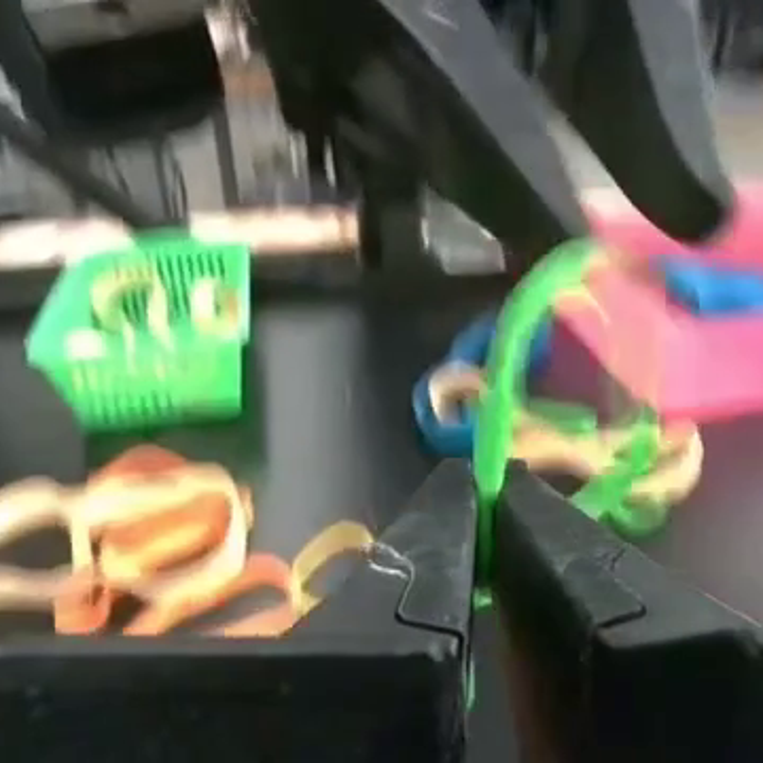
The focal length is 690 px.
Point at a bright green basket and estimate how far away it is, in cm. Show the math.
Position in the image: (143, 371)
Edge pixels: (30, 330), (249, 330)
Size in the image = 249 − 30 = 219 px
Real size ≈ 11.7 cm
Depth = focal length × real size ÷ size in the image = 690 × 11.7 ÷ 219 = 36.9 cm
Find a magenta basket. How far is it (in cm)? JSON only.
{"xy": [713, 369], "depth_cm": 37.9}
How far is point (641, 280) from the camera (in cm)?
54.0
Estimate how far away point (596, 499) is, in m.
0.336
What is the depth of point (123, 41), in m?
0.140
